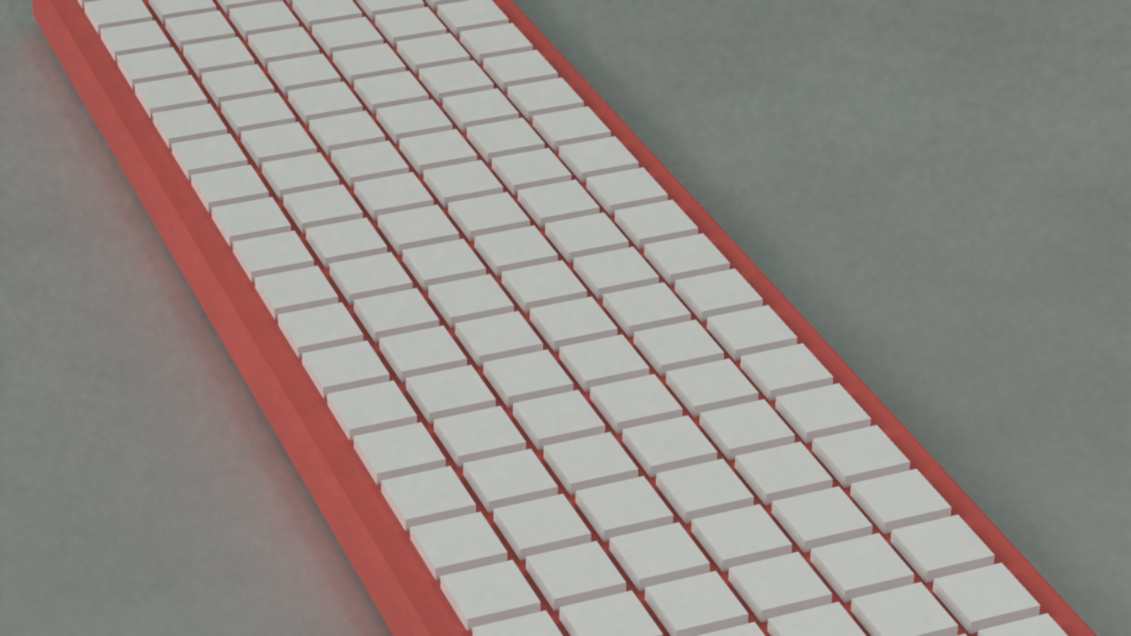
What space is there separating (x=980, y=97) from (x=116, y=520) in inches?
12.10

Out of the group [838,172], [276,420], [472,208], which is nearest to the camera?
[276,420]

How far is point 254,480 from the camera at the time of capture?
2.190ft

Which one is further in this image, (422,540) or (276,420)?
(276,420)

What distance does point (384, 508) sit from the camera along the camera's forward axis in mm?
634

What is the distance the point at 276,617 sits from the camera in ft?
2.044

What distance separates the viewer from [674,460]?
646mm

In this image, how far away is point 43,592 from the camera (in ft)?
2.067

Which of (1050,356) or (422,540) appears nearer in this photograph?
(422,540)

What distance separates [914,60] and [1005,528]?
9.46 inches

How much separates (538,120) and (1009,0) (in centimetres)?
18.6

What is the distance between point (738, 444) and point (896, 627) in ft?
0.240

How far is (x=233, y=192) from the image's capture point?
75.1 centimetres

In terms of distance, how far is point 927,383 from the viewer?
0.706 meters

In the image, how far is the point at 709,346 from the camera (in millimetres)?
687

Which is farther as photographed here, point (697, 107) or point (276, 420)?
point (697, 107)

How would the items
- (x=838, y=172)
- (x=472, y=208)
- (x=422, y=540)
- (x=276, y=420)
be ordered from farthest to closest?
(x=838, y=172) → (x=472, y=208) → (x=276, y=420) → (x=422, y=540)

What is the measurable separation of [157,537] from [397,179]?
14.6cm

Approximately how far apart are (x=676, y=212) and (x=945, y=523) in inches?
5.80

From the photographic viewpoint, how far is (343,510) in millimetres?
636

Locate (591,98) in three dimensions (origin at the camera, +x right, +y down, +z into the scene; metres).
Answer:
(0.007, -0.060, 0.805)

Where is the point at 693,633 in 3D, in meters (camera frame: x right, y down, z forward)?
(0.026, 0.064, 0.594)

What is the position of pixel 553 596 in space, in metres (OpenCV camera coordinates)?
(-0.002, 0.057, 0.602)
